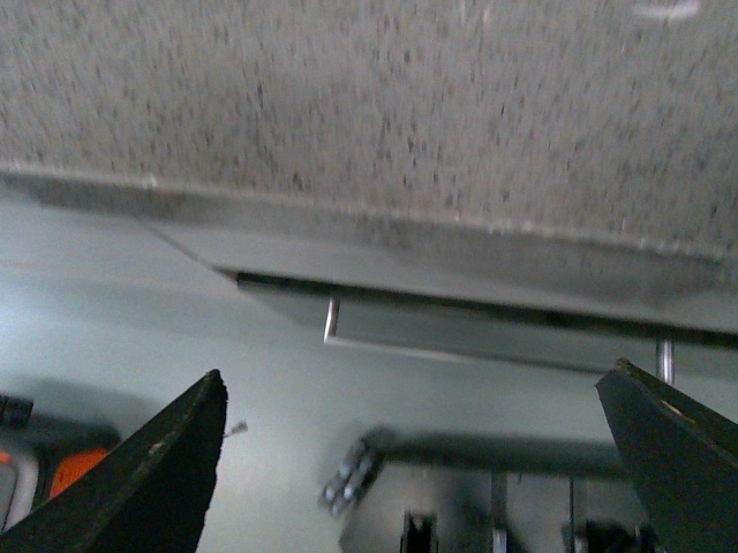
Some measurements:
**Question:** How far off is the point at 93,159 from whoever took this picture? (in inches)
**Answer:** 6.0 in

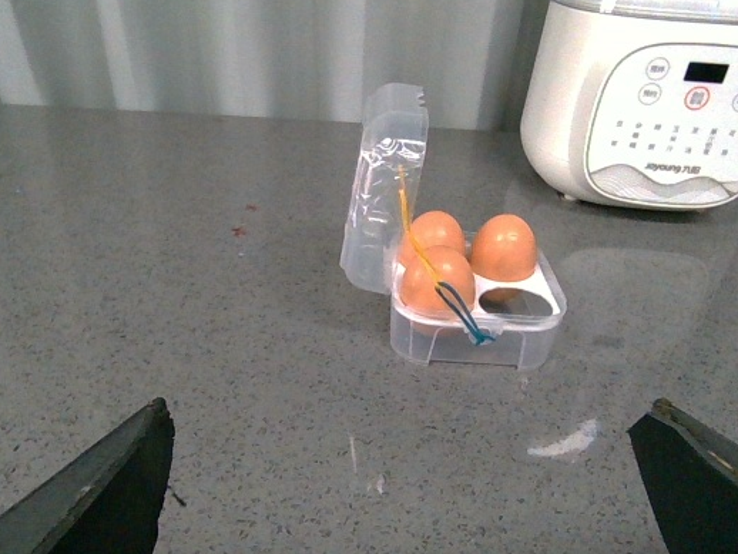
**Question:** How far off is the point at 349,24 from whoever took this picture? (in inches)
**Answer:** 28.0 in

